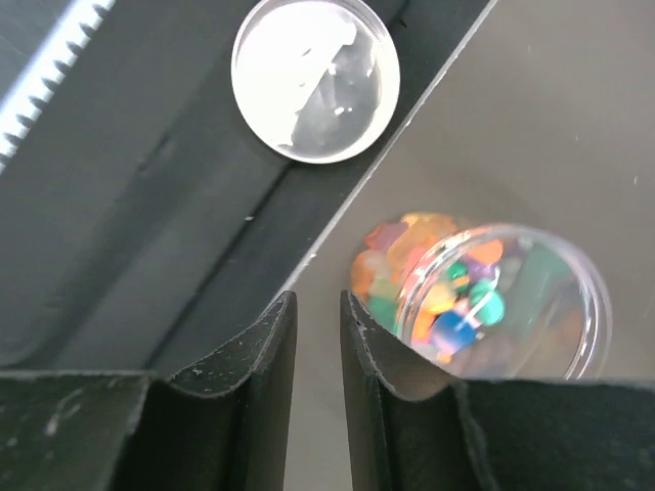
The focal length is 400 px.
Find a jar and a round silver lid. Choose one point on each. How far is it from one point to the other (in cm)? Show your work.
Jar: at (491, 307), depth ≈ 22.5 cm
Round silver lid: at (314, 80), depth ≈ 21.5 cm
Gap across the image ≈ 15.9 cm
Depth gap = 22.5 - 21.5 = 1.0 cm
Total distance = √(gap across the image² + depth gap²) = √(15.9² + 1.0²) = 15.9 cm
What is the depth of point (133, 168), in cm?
20.5
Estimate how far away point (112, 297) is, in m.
0.21
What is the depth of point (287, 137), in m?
0.22
